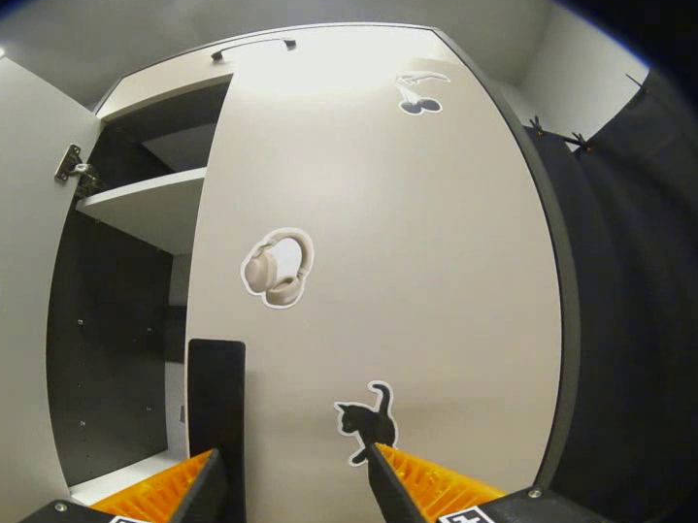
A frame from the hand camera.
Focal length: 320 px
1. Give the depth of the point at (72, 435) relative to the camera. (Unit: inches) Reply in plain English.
The distance between the lens and the point at (72, 435) is 8.7 in.
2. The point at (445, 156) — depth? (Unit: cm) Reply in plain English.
The estimated depth of the point at (445, 156) from the camera is 22.3 cm.
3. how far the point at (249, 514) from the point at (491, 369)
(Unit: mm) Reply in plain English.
The straight-line distance between the point at (249, 514) and the point at (491, 369) is 198 mm.
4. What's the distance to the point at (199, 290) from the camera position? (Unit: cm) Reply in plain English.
Along the camera's viewing axis, the point at (199, 290) is 18.8 cm out.
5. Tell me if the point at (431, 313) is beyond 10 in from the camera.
No.
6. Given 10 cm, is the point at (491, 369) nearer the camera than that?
No.
